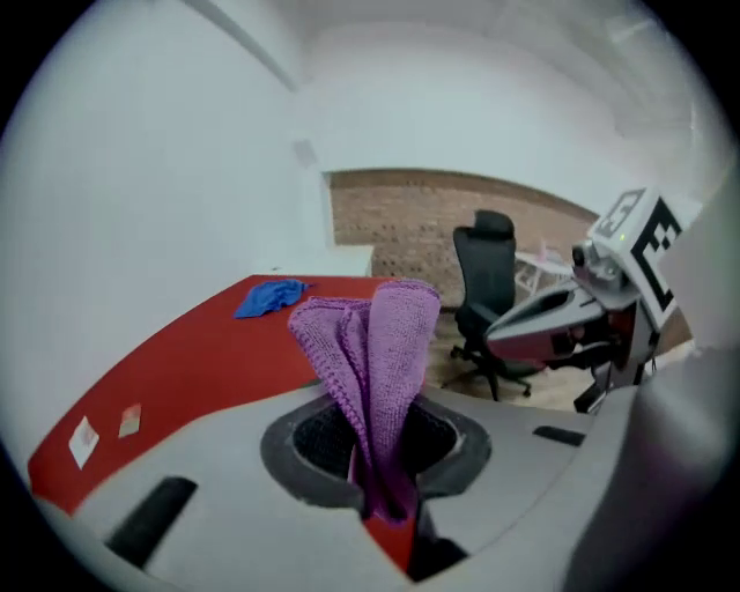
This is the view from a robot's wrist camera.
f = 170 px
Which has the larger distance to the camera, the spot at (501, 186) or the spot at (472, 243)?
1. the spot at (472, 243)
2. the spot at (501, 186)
2
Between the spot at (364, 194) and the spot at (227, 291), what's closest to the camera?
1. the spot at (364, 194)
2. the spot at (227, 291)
2
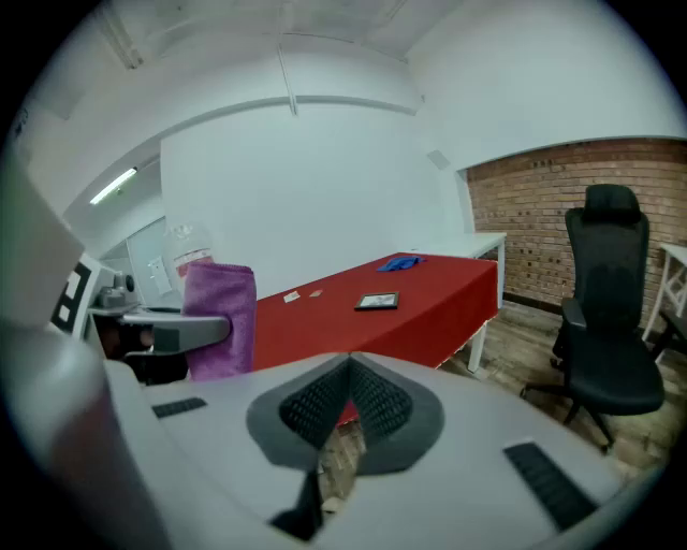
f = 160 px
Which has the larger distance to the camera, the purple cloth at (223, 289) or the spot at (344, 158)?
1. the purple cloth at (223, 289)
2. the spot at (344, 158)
2
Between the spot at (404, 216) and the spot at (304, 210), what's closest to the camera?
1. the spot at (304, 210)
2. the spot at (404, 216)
1
